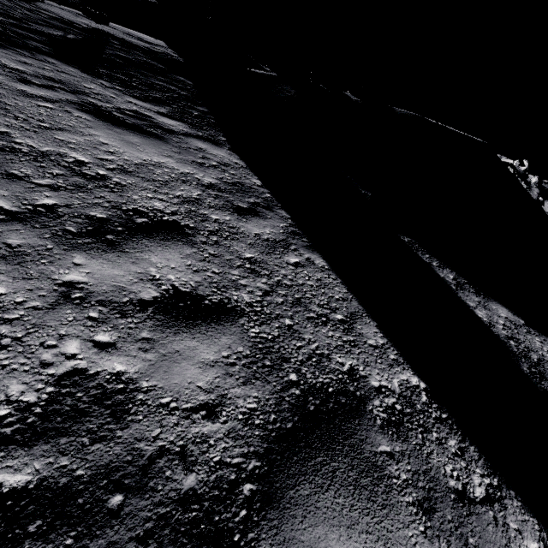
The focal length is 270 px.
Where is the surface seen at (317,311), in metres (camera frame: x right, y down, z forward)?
(0.41, 0.35, 2.59)

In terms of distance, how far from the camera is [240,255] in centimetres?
280

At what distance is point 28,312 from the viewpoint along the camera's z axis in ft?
5.01

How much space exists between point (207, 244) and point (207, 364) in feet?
4.42

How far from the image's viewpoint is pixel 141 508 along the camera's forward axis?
1.11 meters

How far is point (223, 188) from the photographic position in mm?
3977

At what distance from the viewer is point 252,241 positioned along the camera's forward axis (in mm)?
3125

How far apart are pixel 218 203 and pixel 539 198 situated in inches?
791

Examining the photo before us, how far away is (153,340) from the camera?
5.57 feet

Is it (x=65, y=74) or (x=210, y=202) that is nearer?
(x=210, y=202)

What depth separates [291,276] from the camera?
288 cm

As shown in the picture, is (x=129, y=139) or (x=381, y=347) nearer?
(x=381, y=347)

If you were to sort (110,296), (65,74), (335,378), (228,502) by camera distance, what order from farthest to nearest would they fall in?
(65,74)
(335,378)
(110,296)
(228,502)

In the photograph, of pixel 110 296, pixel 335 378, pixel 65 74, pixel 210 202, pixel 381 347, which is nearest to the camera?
pixel 110 296

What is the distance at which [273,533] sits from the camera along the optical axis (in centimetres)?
121

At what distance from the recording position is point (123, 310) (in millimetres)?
1776

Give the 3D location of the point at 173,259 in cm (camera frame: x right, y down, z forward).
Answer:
(-86, -12, 235)

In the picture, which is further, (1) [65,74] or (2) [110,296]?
(1) [65,74]

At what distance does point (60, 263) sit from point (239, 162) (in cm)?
418

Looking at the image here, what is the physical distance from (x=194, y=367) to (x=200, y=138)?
17.6 feet

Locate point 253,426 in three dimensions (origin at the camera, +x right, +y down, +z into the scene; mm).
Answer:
(-112, 854, 1531)

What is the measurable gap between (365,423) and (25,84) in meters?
6.36

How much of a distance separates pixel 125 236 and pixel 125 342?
1094mm
